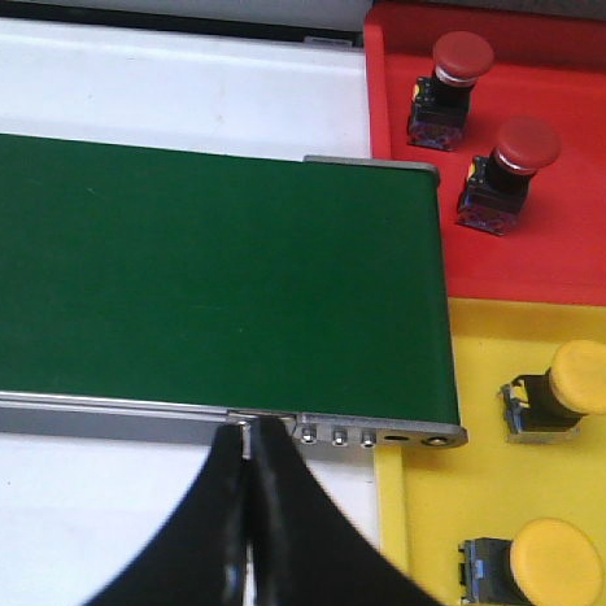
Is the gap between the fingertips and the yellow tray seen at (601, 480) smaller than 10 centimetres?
No
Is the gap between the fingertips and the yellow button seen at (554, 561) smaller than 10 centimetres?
No
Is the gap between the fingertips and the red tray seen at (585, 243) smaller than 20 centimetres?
No
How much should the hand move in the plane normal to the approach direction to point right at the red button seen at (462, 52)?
13.0 centimetres to the right and 7.2 centimetres up
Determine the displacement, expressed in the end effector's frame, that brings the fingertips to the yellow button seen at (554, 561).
12.3 centimetres to the right, 12.4 centimetres down and 11.3 centimetres forward
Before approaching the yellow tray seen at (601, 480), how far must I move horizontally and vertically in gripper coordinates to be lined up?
19.3 centimetres to the right and 15.1 centimetres down
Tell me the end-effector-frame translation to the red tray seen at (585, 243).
22.3 centimetres to the right, 4.8 centimetres down and 32.2 centimetres forward
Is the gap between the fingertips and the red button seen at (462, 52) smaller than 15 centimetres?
No
